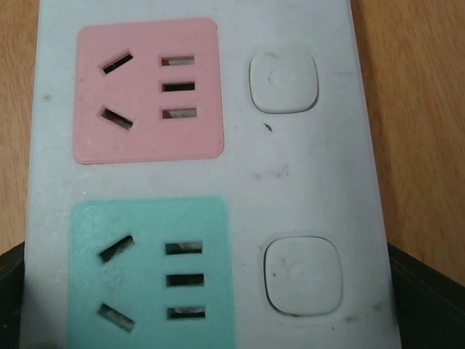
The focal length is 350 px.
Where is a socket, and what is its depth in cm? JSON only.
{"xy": [152, 281], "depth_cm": 7.1}
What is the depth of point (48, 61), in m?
0.084
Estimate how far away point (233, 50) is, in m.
0.081
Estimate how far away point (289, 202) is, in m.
0.073
